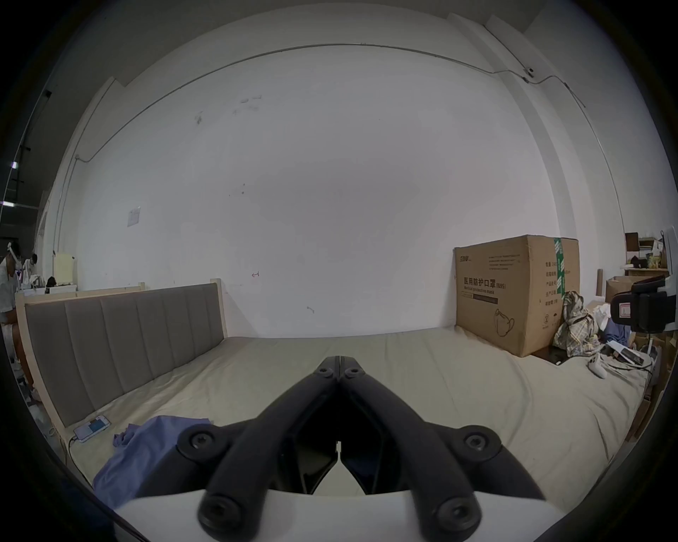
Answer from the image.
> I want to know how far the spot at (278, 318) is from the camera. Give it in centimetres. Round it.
From the viewpoint of this photo, the spot at (278, 318) is 117cm away.
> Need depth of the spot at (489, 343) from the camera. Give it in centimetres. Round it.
In camera coordinates, the spot at (489, 343) has a depth of 76cm.
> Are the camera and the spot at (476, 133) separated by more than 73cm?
yes
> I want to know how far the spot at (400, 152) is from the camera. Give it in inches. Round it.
From where the picture was taken, the spot at (400, 152) is about 45in away.
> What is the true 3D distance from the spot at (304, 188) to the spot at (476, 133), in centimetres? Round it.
From the spot at (304, 188) to the spot at (476, 133) it is 145cm.
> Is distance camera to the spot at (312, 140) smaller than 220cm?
yes
